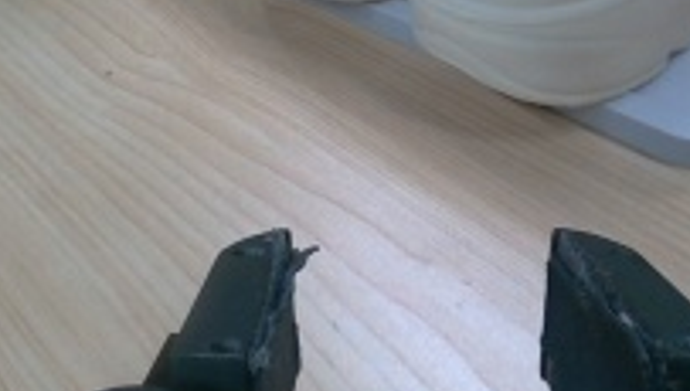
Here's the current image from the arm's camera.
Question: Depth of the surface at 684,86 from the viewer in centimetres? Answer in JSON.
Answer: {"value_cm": 22.7}

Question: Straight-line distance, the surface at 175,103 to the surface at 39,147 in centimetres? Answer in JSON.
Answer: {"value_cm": 5.8}

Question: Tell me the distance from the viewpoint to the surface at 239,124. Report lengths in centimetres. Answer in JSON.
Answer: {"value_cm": 28.0}

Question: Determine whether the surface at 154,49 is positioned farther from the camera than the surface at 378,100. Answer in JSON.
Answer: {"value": true}

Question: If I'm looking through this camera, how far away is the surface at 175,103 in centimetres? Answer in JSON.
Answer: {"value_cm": 29.4}

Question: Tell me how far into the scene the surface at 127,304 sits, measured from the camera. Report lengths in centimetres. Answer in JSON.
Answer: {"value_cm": 24.3}

